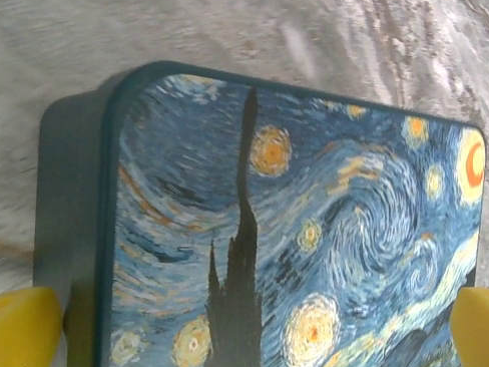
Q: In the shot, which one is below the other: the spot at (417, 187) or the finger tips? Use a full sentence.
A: The finger tips appear below the spot at (417, 187) in the shot.
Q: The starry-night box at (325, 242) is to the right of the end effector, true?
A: Yes.
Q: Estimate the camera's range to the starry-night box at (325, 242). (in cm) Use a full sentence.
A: In camera coordinates, the starry-night box at (325, 242) has a depth of 11.6 cm.
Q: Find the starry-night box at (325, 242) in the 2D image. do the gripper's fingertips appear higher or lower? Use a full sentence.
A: In the 2D image, the gripper's fingertips appear lower than the starry-night box at (325, 242).
